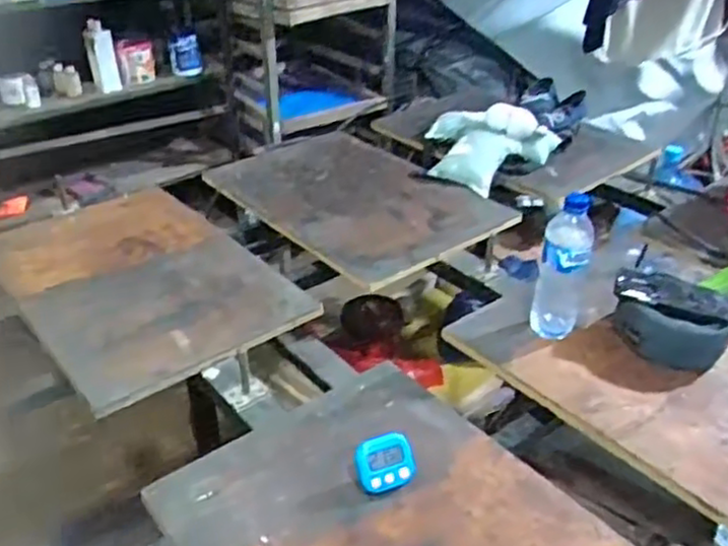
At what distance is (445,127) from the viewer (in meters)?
1.74

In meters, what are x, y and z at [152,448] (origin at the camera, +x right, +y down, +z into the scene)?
(-0.617, 0.512, 2.026)

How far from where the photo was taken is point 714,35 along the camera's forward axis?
8.036 ft

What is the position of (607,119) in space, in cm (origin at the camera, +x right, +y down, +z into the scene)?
(89.4, -56.6, 265.2)

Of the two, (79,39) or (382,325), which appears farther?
(79,39)

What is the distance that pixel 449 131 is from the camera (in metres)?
1.72

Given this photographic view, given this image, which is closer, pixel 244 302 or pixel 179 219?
pixel 244 302

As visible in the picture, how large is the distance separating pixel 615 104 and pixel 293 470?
6.906ft

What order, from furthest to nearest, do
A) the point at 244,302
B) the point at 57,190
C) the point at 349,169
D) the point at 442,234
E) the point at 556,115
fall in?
the point at 57,190 → the point at 556,115 → the point at 349,169 → the point at 442,234 → the point at 244,302

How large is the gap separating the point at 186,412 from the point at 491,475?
1434 mm

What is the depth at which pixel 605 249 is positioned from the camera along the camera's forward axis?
161.5 cm

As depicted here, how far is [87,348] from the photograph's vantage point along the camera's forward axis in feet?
3.55

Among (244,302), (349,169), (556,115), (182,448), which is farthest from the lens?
(182,448)

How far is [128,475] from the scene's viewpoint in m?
1.96

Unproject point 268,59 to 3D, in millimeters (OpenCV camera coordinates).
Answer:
(-328, -732, 2400)

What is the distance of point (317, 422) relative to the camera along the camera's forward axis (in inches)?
37.59

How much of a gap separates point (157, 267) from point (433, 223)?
0.54m

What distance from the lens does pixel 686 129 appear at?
2624 millimetres

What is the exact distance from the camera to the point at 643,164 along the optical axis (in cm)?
155.5

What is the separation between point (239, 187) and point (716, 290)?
3.275ft

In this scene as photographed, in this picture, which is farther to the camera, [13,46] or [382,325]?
[13,46]

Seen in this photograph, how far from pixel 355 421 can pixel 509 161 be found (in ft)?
3.20

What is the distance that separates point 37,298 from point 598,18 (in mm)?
1991
